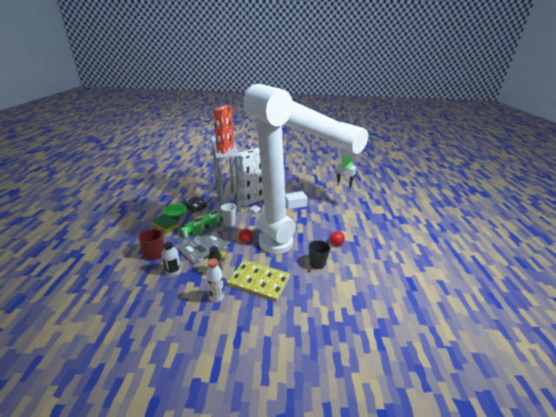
camera to the bowl at 175,210 distance pls
I need it in cm. Return JSON.
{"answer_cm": 150}
Is the book at 201,247 at less than 80 cm from the camera? Return JSON.
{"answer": false}
What's the range from the camera to the box at 295,200 (cm)? Return JSON.
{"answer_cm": 154}
I need to know if the surface at 325,229 is closer than 200 cm to the camera. Return JSON.
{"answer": true}
Quick one: depth of the mug at 151,248 (cm)? Return JSON.
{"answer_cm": 116}
